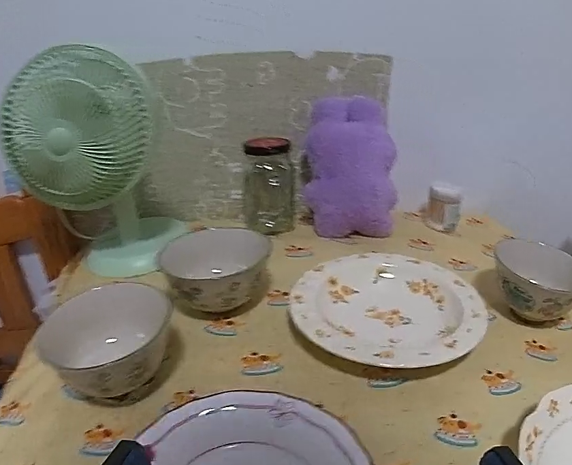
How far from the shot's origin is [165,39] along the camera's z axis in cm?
60.5

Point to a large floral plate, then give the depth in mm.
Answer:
(387, 308), 453 mm

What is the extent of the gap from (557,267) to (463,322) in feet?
0.61

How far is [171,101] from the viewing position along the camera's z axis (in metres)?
0.65

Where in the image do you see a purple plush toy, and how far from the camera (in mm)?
[351,168], 609 mm

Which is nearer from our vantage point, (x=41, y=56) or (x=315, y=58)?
(x=41, y=56)

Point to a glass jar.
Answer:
(270, 186)

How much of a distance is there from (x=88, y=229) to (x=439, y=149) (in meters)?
0.64

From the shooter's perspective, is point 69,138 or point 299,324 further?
point 69,138

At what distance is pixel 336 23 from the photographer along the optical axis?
61.6cm

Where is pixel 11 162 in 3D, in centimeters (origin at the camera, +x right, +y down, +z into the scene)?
(-35.7, -11.3, 46.4)

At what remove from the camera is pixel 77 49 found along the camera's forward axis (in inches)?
15.93

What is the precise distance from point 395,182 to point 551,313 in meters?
0.39

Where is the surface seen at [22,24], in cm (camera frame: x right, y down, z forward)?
(-44.6, -38.5, 55.2)

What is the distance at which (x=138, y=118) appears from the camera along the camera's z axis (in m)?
0.45

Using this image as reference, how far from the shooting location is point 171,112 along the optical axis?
655mm

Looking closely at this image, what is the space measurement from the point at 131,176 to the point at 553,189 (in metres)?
0.78

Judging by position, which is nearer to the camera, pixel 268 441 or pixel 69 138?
pixel 268 441

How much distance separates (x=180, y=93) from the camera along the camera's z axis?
25.33 inches

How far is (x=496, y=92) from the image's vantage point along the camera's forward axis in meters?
0.67

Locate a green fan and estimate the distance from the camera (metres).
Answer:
[78, 150], 0.439 metres

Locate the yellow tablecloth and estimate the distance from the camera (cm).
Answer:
(398, 397), 33.5 cm
